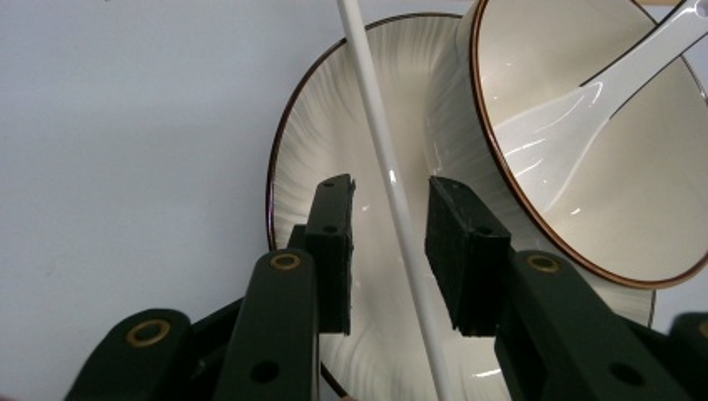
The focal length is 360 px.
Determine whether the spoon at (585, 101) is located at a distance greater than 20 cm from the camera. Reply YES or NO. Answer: NO.
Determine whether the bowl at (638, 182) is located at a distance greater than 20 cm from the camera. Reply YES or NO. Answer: NO.
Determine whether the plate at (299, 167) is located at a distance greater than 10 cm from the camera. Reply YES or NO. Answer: YES.
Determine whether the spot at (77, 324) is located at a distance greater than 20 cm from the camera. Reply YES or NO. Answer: NO.
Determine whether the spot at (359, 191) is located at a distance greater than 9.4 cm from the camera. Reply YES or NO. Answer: YES.
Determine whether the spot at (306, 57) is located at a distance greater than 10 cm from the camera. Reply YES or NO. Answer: YES.
